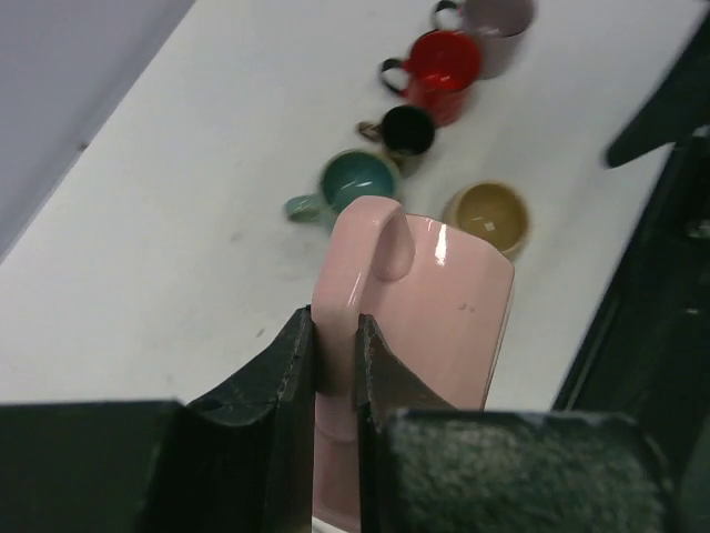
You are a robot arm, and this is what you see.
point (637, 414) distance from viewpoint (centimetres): 49.8
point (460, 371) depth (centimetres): 16.5
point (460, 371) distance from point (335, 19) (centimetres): 62.3
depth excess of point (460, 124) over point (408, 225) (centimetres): 42.1
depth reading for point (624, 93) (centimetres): 58.8
